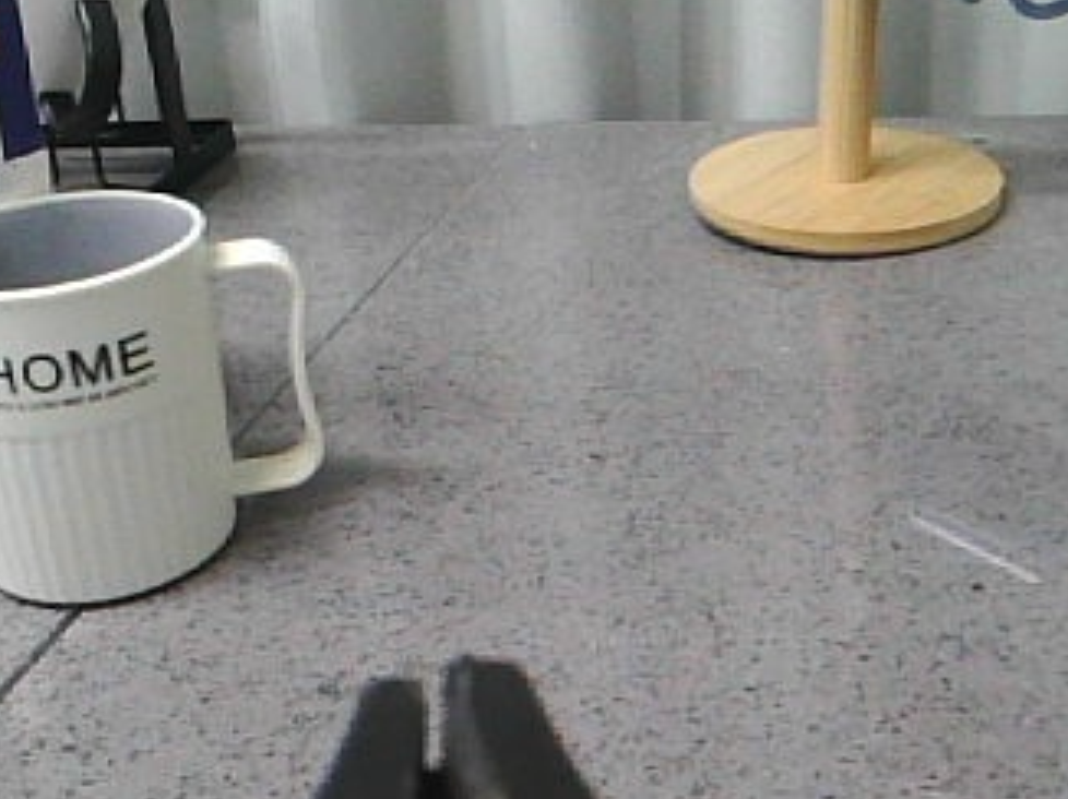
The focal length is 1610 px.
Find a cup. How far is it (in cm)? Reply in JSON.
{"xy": [60, 309], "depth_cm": 41.1}
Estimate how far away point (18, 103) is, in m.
0.480
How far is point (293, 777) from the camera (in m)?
0.376
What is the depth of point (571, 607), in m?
0.428
